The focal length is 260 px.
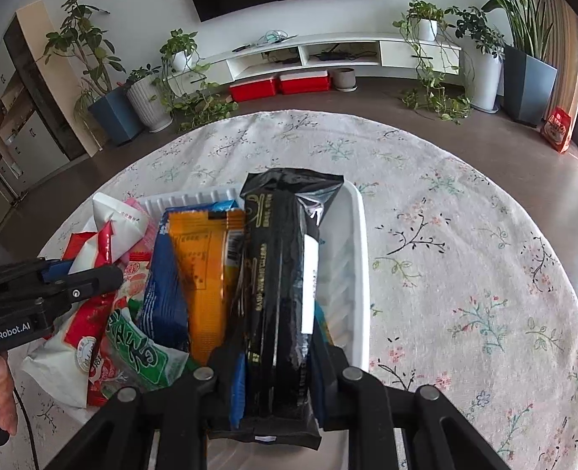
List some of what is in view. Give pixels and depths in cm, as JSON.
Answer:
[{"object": "long black packet", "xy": [281, 280], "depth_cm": 9.9}, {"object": "orange packet", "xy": [201, 271], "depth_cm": 11.5}, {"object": "worktop", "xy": [464, 263], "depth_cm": 15.0}, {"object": "white tray", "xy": [353, 263], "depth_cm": 13.4}]

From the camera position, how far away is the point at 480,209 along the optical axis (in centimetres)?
17.6

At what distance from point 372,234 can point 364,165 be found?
8.6cm

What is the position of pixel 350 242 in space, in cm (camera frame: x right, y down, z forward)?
(3.5, 0.4, 14.5)

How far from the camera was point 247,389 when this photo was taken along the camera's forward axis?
85 mm

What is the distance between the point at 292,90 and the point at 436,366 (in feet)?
6.30

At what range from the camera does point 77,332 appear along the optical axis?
11.2 centimetres

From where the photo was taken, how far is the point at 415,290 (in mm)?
146

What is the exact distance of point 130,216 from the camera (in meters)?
0.17

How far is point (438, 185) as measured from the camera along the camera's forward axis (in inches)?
7.94

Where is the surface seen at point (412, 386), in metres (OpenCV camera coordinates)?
(0.068, 0.079, 0.110)

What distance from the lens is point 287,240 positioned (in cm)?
10.5

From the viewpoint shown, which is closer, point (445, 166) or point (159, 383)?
point (159, 383)

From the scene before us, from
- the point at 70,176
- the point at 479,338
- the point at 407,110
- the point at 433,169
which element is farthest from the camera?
the point at 70,176

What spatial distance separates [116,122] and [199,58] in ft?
3.06

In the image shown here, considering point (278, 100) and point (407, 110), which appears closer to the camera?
point (407, 110)

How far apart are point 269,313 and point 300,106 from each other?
165.9cm

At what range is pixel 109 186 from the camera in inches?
13.39
